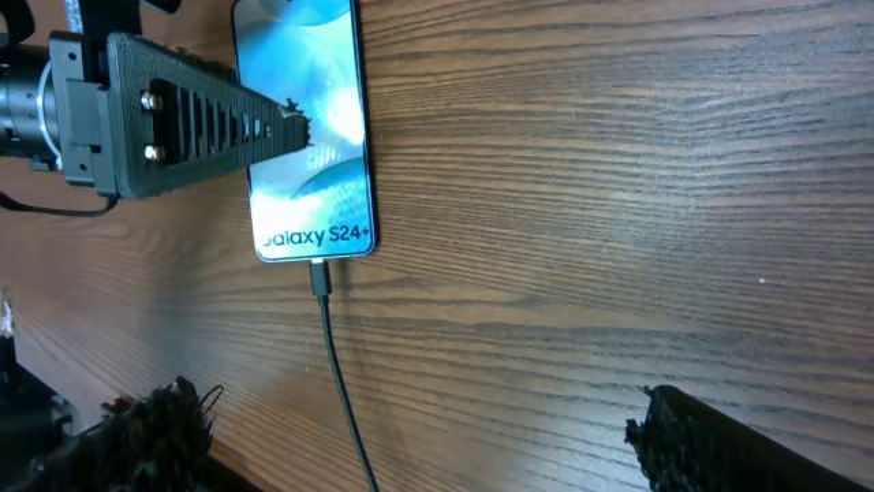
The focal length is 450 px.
**Question:** Relative to the gripper's current aim, how far over and up or down is the phone @ <295, 36>? Answer in mm.
**Answer:** 86 millimeters left, then 75 millimeters up.

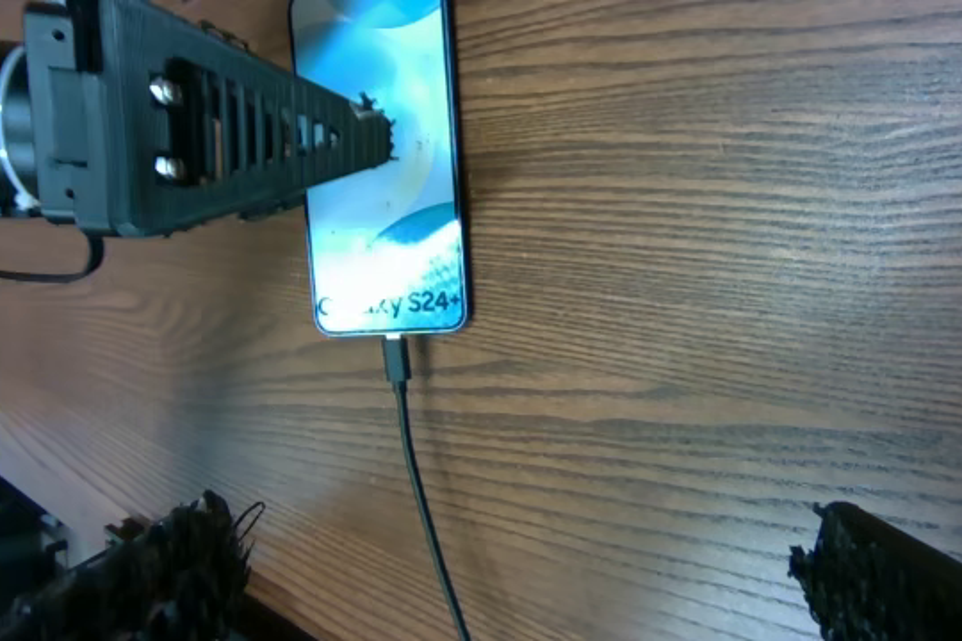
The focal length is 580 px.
**Question:** Relative to the gripper's current aim, how far over and up or down is the phone @ <371, 43>? Answer in mm.
**Answer:** 79 millimeters left, then 76 millimeters up.

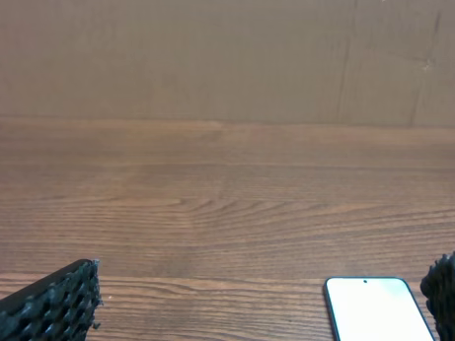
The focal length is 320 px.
**Question:** Relative to the gripper's current aim, how far over and up or down is the phone @ <372, 305>? Answer in mm.
**Answer:** 102 millimeters right, then 155 millimeters down.

